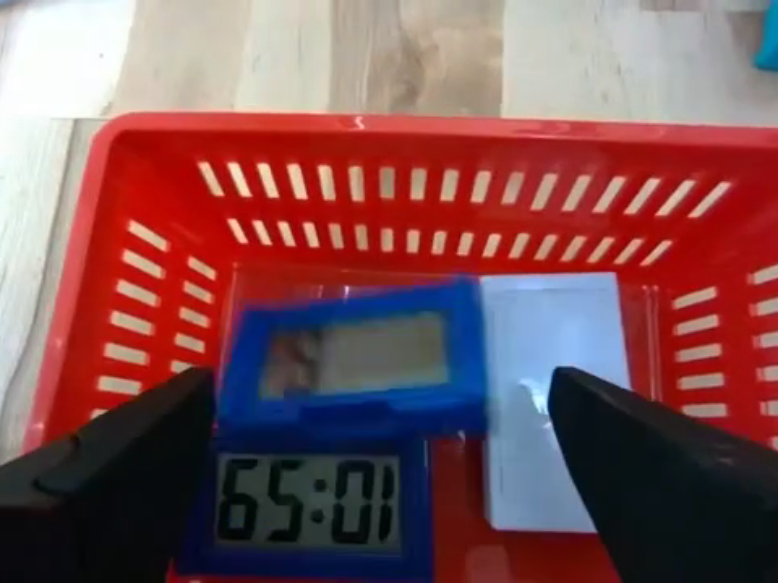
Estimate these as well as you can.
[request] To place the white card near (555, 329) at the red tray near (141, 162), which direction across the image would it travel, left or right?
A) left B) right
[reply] A
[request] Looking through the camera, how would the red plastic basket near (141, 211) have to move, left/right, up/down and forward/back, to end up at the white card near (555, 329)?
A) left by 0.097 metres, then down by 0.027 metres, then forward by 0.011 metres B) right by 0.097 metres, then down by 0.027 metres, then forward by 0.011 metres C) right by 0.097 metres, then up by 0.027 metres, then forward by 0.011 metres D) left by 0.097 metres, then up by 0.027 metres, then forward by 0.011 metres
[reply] B
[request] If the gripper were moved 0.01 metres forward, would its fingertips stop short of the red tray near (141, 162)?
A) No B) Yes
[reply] B
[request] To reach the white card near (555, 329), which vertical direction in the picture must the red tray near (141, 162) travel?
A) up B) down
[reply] B
